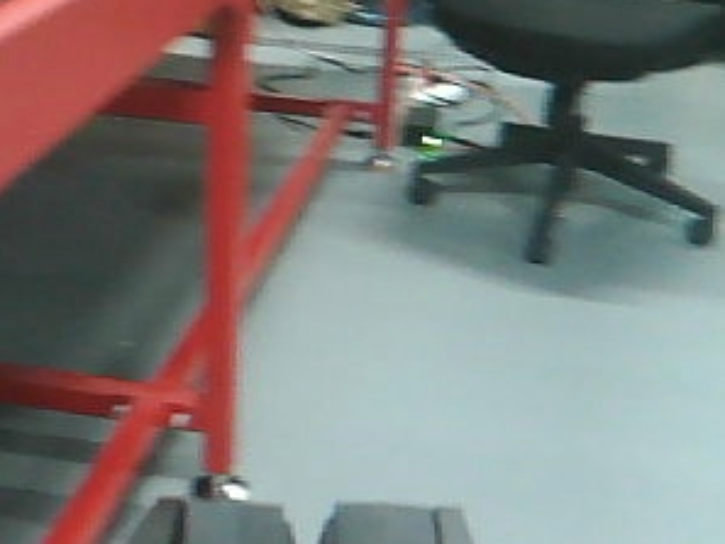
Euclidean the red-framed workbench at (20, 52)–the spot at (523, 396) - 1.3 m
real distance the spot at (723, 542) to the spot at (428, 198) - 1.2 m
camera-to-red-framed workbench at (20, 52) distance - 0.7 m
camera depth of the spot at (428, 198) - 2.7 m
